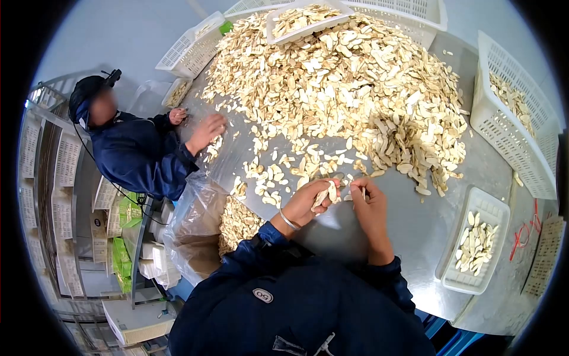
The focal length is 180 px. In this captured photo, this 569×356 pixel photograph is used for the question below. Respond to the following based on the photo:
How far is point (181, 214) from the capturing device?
69.6 cm

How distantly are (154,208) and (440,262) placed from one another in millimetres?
2272

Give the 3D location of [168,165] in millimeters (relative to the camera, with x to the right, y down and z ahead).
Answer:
(-458, -40, 545)

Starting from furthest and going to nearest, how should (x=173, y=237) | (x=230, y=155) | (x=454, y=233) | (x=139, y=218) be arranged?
1. (x=139, y=218)
2. (x=173, y=237)
3. (x=230, y=155)
4. (x=454, y=233)

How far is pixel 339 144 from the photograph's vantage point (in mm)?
471

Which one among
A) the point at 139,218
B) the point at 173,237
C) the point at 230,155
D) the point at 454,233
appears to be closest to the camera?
the point at 454,233

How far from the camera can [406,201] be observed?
0.382m

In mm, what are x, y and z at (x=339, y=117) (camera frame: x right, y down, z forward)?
(121, -156, 457)

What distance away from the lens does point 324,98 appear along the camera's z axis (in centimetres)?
44.1

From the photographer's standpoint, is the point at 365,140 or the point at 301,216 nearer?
the point at 301,216

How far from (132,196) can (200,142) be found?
0.955 m

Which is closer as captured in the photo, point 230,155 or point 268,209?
point 268,209

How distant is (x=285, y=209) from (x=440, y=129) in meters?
0.438

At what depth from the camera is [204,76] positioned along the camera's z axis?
84.5 cm

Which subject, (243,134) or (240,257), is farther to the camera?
(243,134)

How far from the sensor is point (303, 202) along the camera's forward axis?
358 mm

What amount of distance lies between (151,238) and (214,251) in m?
1.084

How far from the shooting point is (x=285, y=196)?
485mm

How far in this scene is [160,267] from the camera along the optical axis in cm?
120.7

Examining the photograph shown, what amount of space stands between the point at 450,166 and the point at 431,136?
107 mm

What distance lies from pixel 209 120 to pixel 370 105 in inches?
21.83

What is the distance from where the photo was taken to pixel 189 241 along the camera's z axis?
2.670 feet

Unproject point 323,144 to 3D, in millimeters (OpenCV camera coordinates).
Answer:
(79, -84, 487)
